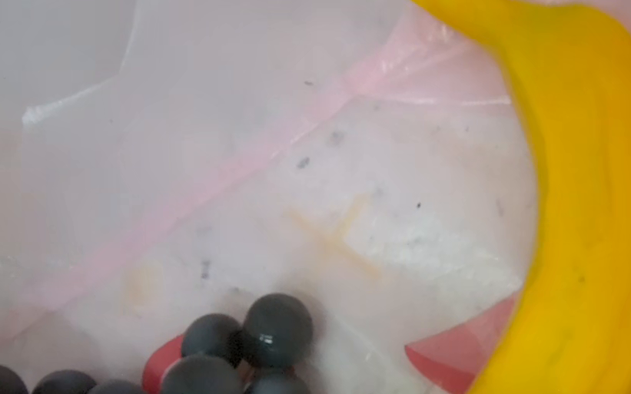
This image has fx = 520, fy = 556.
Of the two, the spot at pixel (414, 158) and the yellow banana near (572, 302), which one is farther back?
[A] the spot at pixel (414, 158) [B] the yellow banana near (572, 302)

A

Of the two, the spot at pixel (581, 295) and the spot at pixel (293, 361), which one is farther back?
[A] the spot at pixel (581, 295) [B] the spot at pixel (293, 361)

B

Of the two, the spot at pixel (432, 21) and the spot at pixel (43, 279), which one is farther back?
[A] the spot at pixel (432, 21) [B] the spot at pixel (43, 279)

B

